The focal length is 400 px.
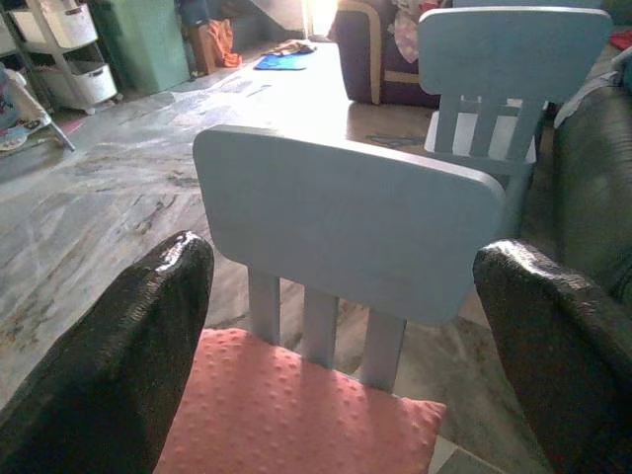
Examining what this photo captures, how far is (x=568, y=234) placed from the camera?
82.9cm

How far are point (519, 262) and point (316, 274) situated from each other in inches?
17.04

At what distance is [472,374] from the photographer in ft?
3.016

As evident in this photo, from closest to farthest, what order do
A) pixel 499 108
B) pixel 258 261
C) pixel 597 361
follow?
pixel 597 361 → pixel 258 261 → pixel 499 108

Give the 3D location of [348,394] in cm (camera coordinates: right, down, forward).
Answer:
(4.1, 21.1, 51.2)

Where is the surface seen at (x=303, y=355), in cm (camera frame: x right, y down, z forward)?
(-1.8, 18.5, 58.7)

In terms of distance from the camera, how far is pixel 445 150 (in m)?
1.100

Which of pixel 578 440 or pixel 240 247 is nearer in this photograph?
pixel 578 440

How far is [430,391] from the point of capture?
89.6cm

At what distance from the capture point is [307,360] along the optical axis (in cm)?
56.4

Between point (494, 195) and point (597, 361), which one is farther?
point (494, 195)

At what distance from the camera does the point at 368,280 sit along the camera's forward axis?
0.479 metres

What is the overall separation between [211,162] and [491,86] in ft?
2.418

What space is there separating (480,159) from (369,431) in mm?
834

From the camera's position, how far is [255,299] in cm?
59.7

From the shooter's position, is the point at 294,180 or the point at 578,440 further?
the point at 294,180

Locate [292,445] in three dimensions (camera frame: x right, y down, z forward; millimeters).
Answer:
(-26, 246, 454)

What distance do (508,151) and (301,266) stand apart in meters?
0.784

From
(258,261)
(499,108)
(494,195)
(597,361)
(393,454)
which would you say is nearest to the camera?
(597,361)

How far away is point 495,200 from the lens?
0.378 meters

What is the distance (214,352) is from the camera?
0.573 m

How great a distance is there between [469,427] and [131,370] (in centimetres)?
93.6

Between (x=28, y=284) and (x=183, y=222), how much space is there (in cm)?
50.3
